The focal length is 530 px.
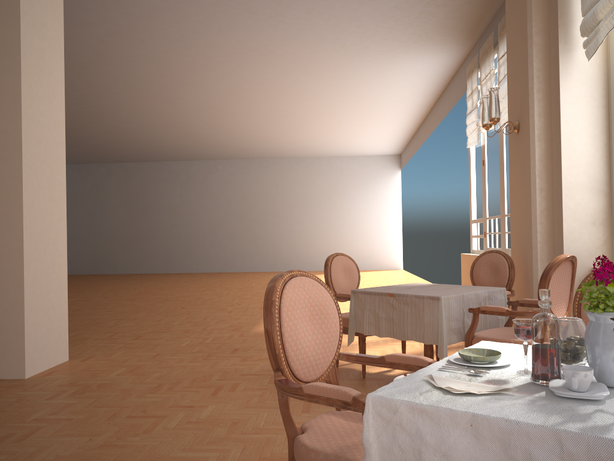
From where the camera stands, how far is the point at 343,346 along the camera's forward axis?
5.22m

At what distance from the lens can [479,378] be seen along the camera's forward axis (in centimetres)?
134

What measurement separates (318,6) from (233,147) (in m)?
10.1

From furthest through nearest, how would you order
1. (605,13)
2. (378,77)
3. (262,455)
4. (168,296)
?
1. (168,296)
2. (378,77)
3. (605,13)
4. (262,455)

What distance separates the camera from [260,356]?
15.7ft

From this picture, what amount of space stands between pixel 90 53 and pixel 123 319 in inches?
163

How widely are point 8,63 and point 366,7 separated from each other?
171 inches

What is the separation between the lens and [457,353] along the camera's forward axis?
163cm

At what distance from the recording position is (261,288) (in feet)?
39.3

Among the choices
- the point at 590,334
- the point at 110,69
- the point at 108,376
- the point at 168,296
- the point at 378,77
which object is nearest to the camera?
the point at 590,334

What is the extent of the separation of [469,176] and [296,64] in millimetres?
3399

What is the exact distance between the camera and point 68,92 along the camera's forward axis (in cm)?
1029

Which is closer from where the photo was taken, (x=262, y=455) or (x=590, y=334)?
(x=590, y=334)

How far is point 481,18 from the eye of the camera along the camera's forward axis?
23.6 feet

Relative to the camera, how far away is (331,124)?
13539mm

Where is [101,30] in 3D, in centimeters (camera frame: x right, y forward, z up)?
(-285, 737, 285)

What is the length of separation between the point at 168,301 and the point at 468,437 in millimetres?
8991

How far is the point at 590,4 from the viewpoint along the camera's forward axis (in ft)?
12.3

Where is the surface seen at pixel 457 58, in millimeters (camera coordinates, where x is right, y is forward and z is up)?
(2476, 8765, 2938)

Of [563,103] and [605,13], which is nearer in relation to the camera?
[605,13]

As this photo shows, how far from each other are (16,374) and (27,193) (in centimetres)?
142

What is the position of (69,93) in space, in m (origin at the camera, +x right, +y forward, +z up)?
(-4.64, 10.38, 2.79)

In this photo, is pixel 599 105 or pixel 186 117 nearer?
pixel 599 105
